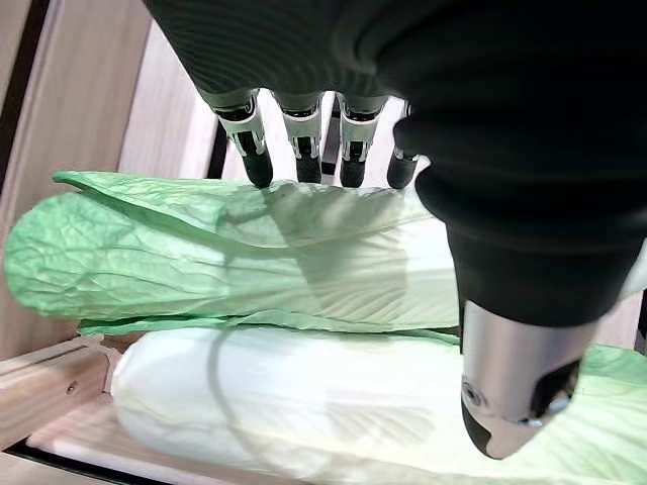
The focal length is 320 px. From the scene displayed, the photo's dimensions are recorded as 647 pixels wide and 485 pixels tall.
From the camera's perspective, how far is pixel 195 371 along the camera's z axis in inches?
5.70

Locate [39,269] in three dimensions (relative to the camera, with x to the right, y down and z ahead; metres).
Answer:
(-0.137, 0.003, 0.149)

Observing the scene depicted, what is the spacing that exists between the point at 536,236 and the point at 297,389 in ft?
0.389

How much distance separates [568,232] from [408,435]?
11.8 centimetres

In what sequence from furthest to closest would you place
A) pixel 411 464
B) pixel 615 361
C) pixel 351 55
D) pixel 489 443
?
pixel 615 361 → pixel 411 464 → pixel 489 443 → pixel 351 55

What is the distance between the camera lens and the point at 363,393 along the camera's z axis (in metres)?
0.142

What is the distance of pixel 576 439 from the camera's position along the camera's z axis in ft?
0.475

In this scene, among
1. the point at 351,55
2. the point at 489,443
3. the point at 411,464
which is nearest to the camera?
the point at 351,55

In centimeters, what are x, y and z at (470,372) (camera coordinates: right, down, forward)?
(3.5, 2.8, 8.1)

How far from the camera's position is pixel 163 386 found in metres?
0.144

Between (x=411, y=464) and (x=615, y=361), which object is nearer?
(x=411, y=464)

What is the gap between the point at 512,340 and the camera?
69mm

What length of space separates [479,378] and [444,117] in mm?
61

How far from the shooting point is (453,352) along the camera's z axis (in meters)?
0.156

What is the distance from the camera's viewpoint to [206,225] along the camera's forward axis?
157 mm

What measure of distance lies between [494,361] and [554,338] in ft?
0.045

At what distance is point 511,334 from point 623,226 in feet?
0.096

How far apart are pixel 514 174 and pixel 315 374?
0.396 ft

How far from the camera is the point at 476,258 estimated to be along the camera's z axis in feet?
0.214

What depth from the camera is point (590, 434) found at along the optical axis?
5.77 inches

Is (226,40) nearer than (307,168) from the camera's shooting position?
Yes

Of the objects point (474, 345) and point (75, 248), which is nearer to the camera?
point (474, 345)

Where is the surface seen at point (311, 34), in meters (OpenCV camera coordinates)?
(-0.004, -0.044, 0.062)
